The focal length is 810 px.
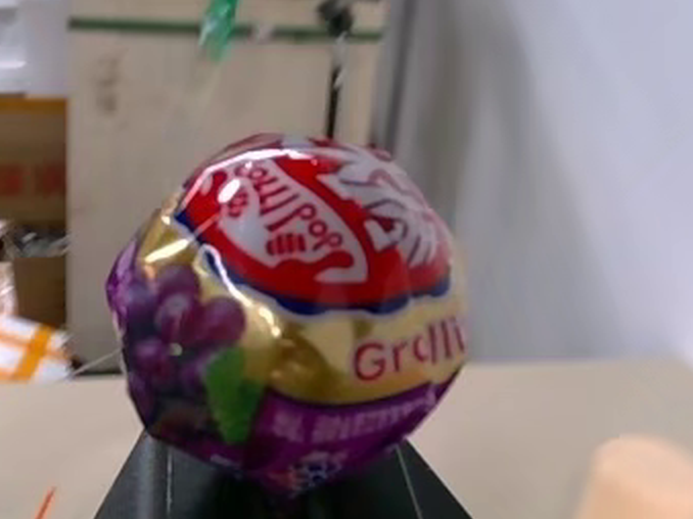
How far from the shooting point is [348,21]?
1.049 meters

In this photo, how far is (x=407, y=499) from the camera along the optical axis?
0.235 feet

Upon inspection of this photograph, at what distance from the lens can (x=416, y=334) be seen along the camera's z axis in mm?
65

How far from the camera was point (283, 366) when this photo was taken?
0.061 meters

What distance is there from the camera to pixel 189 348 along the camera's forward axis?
2.45 inches

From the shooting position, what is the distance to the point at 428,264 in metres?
0.068

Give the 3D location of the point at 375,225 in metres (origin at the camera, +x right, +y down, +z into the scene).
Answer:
(0.002, -0.003, 0.066)

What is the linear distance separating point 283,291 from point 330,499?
20 mm

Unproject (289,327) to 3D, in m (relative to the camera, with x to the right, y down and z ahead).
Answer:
(-0.004, 0.005, 0.060)

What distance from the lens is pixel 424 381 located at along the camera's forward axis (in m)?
0.066

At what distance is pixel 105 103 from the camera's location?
3.296 ft

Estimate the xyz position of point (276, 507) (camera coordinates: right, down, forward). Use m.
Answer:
(-0.006, 0.022, 0.071)

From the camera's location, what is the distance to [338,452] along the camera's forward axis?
0.211 feet

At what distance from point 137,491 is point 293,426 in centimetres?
1.6
